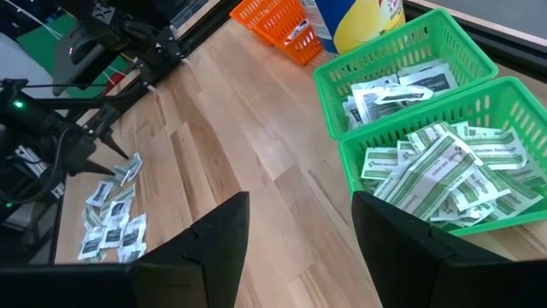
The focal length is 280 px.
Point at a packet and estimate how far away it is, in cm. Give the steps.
Location: (135, 228)
Edge pixels: (132, 244), (136, 217)
Size in the image = sqrt((136 - 132)^2 + (244 - 217)^2) = 27 px
Real size ≈ 4.4 cm
Depth = focal length * real size / size in the image = 280 * 4.4 / 27 = 45.6 cm
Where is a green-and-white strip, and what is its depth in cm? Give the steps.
Location: (436, 174)
Edge pixels: (414, 161), (448, 195)
Size in the image = sqrt((448 - 414)^2 + (195 - 161)^2) = 48 px
Real size ≈ 3.5 cm
Depth = focal length * real size / size in the image = 280 * 3.5 / 48 = 20.4 cm
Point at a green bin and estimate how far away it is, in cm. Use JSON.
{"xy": [432, 38], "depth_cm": 31.2}
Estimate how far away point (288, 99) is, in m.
0.423
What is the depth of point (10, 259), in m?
2.397
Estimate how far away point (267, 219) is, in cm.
33.8
